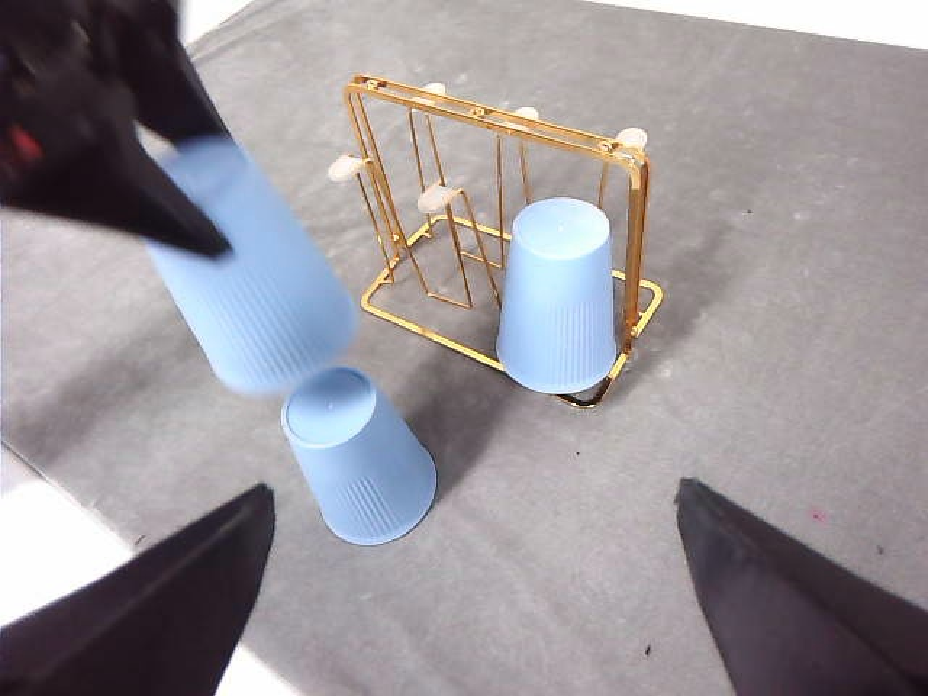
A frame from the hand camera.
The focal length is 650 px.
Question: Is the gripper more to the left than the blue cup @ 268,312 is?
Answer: nope

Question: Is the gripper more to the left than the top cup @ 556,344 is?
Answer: yep

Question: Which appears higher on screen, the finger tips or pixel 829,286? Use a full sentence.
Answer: In the frame, pixel 829,286 appears higher than the finger tips.

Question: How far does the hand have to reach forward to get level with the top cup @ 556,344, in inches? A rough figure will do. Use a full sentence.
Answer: Measured along the approach axis, the fingertips are short of the top cup @ 556,344 by 11 inches.

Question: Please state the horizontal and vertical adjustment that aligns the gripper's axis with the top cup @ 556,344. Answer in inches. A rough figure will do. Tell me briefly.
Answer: Go 2 inches right and 3 inches down.

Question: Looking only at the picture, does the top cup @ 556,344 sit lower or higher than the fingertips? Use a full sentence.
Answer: In the picture, the top cup @ 556,344 appears higher than the fingertips.

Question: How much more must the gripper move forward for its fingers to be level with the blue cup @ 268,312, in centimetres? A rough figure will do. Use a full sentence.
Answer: The approach-axis offset between the TCP and the blue cup @ 268,312 is 16 centimetres.

